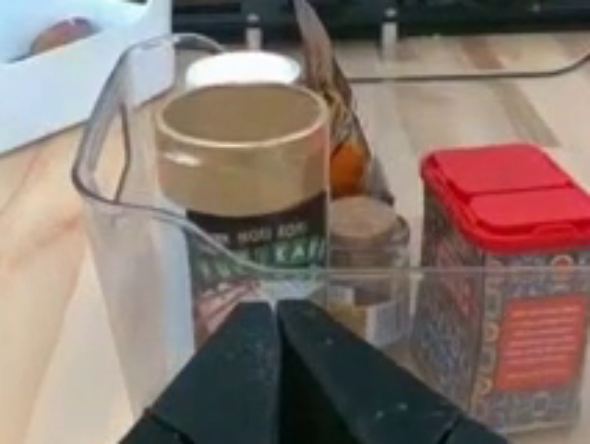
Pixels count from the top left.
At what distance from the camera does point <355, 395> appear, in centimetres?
8.0cm
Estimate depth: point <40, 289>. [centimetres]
41.5cm
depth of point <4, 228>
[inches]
18.2in
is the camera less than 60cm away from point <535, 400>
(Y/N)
Y
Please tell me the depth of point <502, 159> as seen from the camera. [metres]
0.332m
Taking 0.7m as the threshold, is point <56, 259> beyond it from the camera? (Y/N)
N
